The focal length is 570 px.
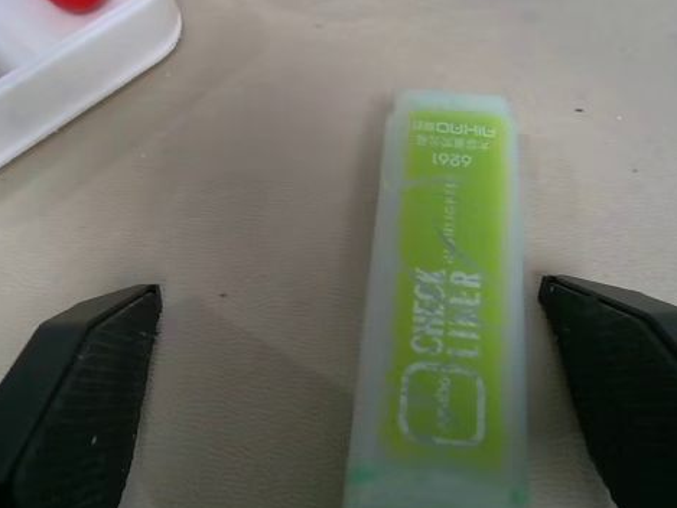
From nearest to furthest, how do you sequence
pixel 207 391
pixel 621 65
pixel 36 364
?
pixel 36 364, pixel 207 391, pixel 621 65

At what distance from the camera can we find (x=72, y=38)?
0.358 ft

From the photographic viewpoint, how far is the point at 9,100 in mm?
105

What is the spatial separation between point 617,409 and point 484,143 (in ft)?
0.159

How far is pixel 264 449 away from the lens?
0.089 meters

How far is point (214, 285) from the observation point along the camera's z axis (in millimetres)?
103

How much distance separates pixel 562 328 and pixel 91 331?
0.232 ft

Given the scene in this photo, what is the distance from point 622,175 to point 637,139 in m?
0.011

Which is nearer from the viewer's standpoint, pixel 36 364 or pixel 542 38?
pixel 36 364

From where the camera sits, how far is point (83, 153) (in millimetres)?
118

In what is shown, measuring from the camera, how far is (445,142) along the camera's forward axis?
4.03 inches

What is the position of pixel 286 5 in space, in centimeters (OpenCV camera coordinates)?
(-1.3, -6.3, 14.2)

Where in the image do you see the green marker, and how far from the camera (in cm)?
(449, 352), 8.2 cm

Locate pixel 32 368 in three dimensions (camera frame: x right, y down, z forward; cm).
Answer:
(-3.5, 1.3, 6.4)

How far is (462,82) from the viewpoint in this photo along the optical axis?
0.130 metres

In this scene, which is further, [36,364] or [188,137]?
[188,137]

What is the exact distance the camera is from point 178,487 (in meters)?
0.086

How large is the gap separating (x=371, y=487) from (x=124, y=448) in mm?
33
